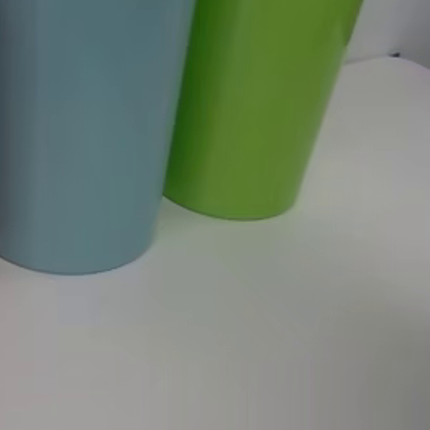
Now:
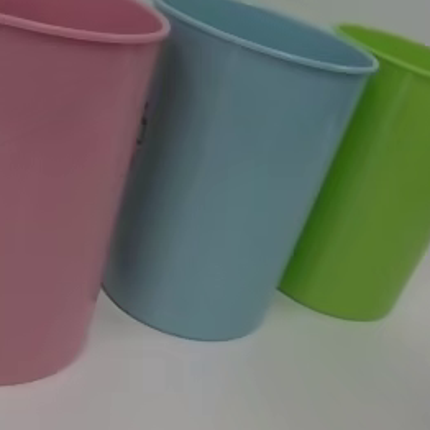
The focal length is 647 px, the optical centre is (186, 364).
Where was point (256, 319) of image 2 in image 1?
[145, 238]
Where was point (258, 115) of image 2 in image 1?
[80, 18]
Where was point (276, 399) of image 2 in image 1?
[171, 323]
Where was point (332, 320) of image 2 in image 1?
[230, 223]
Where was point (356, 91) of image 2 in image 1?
out of view
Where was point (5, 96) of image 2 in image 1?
out of view
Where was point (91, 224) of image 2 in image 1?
out of view
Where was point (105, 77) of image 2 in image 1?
out of view
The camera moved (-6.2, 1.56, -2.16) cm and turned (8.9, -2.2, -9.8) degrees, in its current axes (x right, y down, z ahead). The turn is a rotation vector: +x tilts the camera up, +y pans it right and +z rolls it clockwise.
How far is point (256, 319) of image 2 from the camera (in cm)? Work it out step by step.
Match in image 1: (145, 238)
Lens distortion: small
With the camera's turn undone = (145, 238) rotated by (-8.9, 2.2, 9.8) degrees = (183, 337)
Disparity in x = 183 - 256 = -73 px
Pixels from centre = 183 - 186 = -3 px
Depth = (focal length * move right - pixels from centre * move ahead) / disparity = (647 * (-6.2) - (-3) * (-2.16)) / (-73) = (-4011.4 - 6.48) / (-73) = -4017.88 / (-73) = 55.0 cm
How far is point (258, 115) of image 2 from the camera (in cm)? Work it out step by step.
Match in image 1: (80, 18)
Lens distortion: small
With the camera's turn undone = (80, 18) rotated by (-8.9, 2.2, 9.8) degrees = (159, 129)
Disparity in x = 159 - 258 = -99 px
Pixels from centre = 159 - 186 = -27 px
Depth = (focal length * move right - pixels from centre * move ahead) / disparity = (647 * (-6.2) - (-27) * (-2.16)) / (-99) = (-4011.4 - 58.32) / (-99) = -4069.72 / (-99) = 41.1 cm
